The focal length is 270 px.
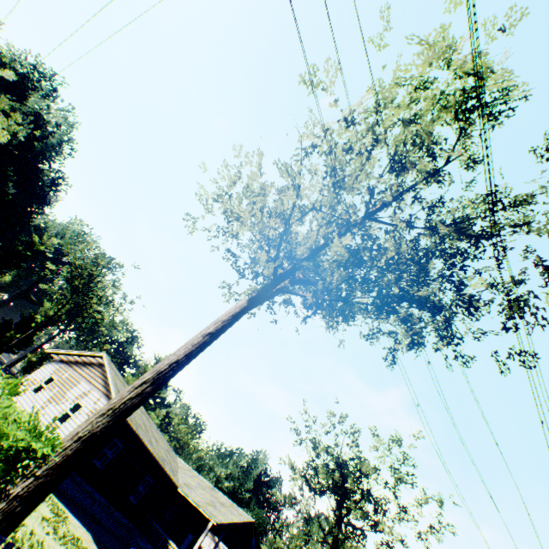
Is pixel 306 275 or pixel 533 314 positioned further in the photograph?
pixel 306 275

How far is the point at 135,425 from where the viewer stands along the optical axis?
18.3 m

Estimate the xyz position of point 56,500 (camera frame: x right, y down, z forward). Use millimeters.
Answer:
(-11364, 11766, 14289)

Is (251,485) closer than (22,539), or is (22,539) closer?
(22,539)

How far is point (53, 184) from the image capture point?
2265 inches

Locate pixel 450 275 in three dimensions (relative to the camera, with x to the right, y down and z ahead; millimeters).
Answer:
(7320, 53, 11398)

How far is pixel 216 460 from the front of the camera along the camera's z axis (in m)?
67.9

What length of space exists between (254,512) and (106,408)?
67.8 m

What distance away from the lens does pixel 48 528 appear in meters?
10.4

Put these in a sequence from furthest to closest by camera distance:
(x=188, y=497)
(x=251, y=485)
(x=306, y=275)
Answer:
(x=251, y=485), (x=188, y=497), (x=306, y=275)

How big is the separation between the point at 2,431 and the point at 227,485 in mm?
70922

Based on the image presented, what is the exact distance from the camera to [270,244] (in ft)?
35.9

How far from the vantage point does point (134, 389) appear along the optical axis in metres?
6.98

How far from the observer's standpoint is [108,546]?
15875 mm

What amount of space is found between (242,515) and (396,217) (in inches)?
1040

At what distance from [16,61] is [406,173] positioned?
79.2 m

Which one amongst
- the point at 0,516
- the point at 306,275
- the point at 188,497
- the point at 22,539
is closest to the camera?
the point at 0,516

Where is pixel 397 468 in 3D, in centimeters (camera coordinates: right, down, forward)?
(1221, 1928, 2723)

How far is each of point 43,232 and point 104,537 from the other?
8667 cm

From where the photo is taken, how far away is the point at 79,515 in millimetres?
15945

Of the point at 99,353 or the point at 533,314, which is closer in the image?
the point at 533,314

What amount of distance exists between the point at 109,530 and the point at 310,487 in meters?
23.8

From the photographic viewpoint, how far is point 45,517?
1097 cm
